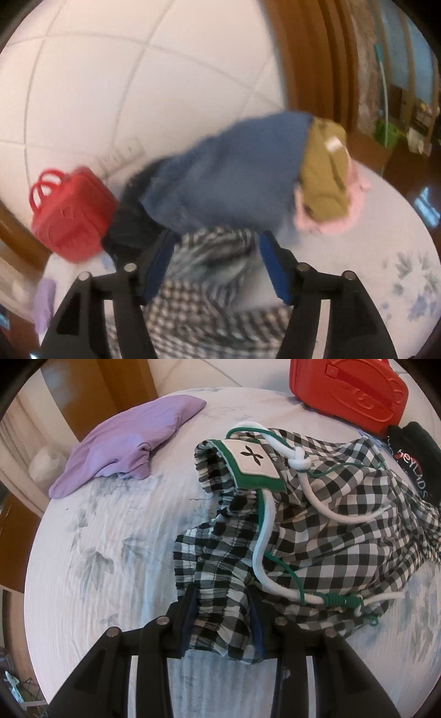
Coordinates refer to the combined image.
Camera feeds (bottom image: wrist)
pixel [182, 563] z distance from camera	13 cm.
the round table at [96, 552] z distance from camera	15 cm.
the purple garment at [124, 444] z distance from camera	18 cm.
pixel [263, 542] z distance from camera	9 cm.
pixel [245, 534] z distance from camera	10 cm.
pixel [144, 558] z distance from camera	15 cm.
